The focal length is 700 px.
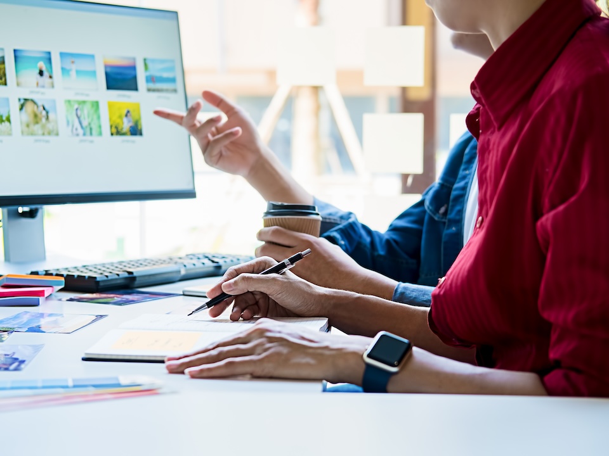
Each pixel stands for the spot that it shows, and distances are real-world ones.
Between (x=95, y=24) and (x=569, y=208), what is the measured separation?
1212 millimetres

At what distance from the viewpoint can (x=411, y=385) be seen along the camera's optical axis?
0.78 metres

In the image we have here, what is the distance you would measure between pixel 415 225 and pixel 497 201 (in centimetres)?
87

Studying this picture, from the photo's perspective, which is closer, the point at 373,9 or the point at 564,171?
the point at 564,171

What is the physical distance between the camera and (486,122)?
3.15 ft

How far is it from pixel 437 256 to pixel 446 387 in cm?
82

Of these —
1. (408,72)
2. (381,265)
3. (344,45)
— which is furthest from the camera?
(344,45)

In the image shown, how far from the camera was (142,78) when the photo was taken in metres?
1.62

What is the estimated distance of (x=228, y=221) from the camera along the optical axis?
3.33m

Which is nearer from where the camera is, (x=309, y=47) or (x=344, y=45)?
(x=309, y=47)

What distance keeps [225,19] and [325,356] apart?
8.60 ft

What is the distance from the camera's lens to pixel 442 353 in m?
1.14

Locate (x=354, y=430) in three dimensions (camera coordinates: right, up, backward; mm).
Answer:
(42, -167, -574)

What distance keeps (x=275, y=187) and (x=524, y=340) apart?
945 mm

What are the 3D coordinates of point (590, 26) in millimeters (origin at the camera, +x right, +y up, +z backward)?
(345, 244, -841)

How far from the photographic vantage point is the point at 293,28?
97.3 inches

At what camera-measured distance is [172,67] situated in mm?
1658

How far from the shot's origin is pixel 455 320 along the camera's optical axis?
0.88m

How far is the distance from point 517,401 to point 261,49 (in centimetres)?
271

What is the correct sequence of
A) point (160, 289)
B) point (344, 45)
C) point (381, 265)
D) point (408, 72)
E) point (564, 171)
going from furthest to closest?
point (344, 45) > point (408, 72) > point (381, 265) > point (160, 289) > point (564, 171)

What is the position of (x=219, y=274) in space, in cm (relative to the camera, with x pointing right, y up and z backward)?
(-19, -10, -156)

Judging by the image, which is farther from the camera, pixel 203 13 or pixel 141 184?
pixel 203 13

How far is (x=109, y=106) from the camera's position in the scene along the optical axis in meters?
1.58
